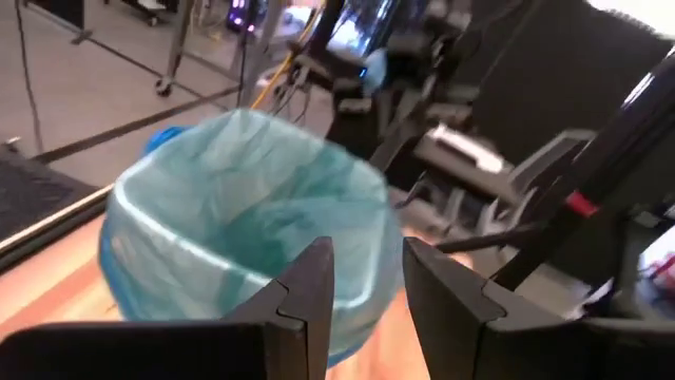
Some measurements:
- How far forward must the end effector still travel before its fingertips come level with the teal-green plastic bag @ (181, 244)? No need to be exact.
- roughly 85 millimetres
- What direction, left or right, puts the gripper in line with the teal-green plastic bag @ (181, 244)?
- left
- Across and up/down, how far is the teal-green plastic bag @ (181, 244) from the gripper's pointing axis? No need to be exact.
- left 106 millimetres and down 43 millimetres
